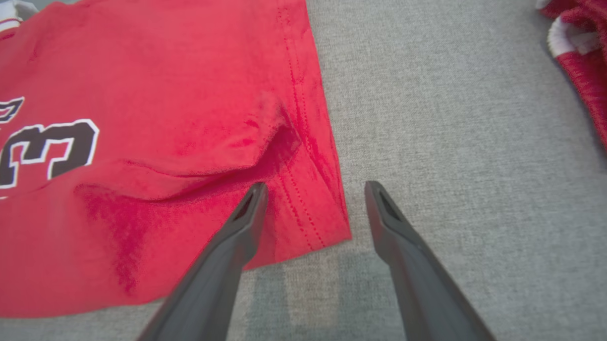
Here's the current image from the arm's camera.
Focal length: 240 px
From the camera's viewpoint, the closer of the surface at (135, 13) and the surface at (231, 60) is the surface at (231, 60).
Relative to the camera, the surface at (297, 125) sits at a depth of 5 in.
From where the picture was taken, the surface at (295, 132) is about 5 in away.
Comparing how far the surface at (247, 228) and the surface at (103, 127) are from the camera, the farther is the surface at (103, 127).
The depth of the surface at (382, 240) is 3 in.
